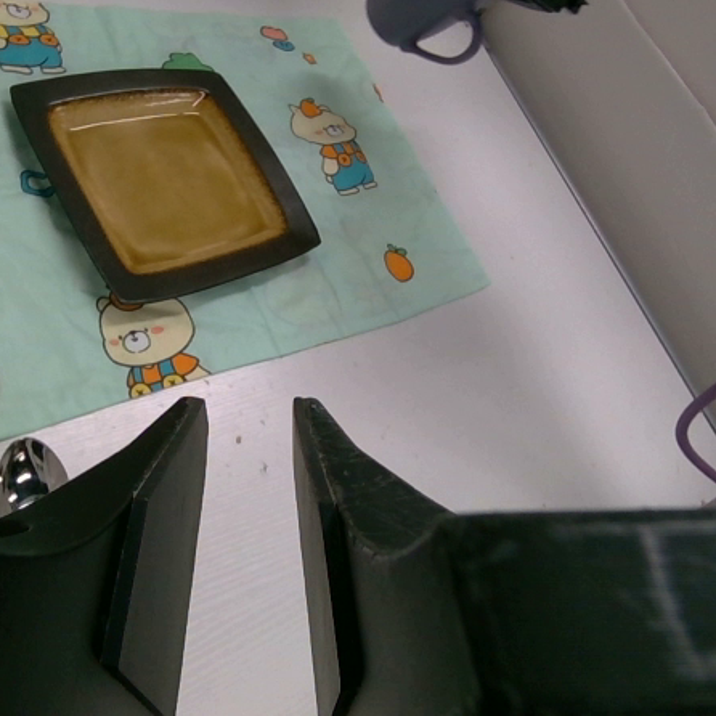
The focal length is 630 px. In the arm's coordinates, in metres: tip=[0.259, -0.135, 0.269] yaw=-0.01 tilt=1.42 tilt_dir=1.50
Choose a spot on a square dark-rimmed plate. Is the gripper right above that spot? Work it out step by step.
Square dark-rimmed plate: pixel (182, 203)
Spot straight below the gripper: (69, 575)
Gap right in the image ≈ 0.042 m
Gap up in the image ≈ 0.282 m
Image right, in the arm's axes = (cos(yaw), sin(yaw)) = (cos(-0.01), sin(-0.01)) = (1.000, -0.010)
Image up, in the arm's axes = (-sin(yaw), cos(yaw)) = (0.010, 1.000)
Move = gap right · image right + gap up · image up = 0.042 · (1.000, -0.010) + 0.282 · (0.010, 1.000) = (0.045, 0.282) m
Target = tip + move = (0.259, -0.135) + (0.045, 0.282) = (0.304, 0.147) m
Length of the move = √(0.045² + 0.282²) = 0.286 m
Lined up (within 0.02 m)? 0.286 ≥ 0.02, so no
